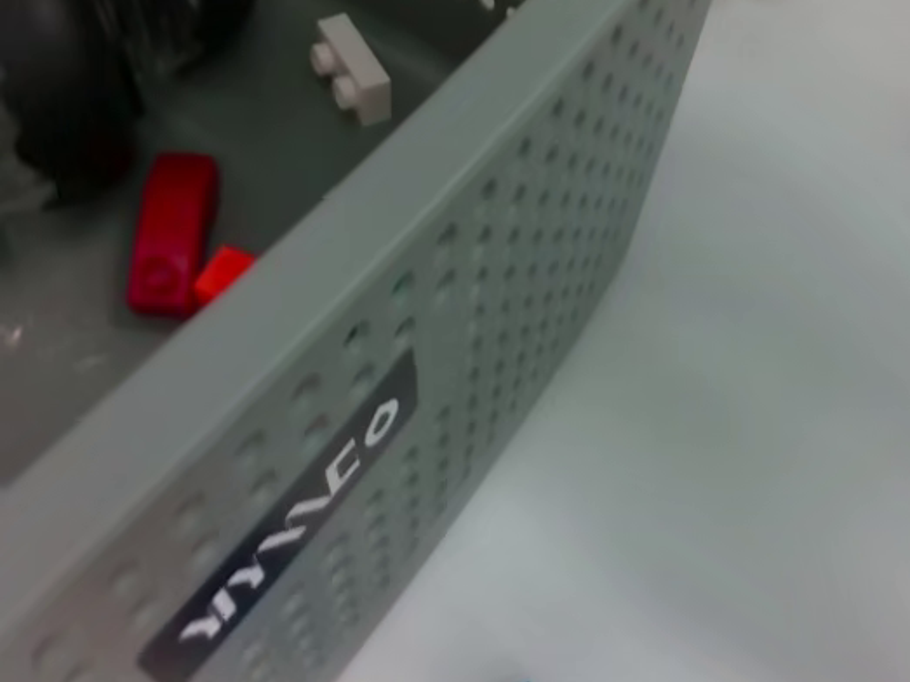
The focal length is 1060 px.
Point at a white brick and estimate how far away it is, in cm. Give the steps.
Location: (352, 72)
Edges: (316, 22), (383, 120)
Apparent size = sqrt((383 - 316)^2 + (120 - 22)^2) = 119 px
Physical size: about 3.5 cm
Distance = focal length * physical size / apparent size = 1060 * 3.5 / 119 = 31.2 cm
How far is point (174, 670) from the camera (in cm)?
14.6
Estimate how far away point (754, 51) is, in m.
0.36
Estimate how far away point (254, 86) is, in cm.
32.5
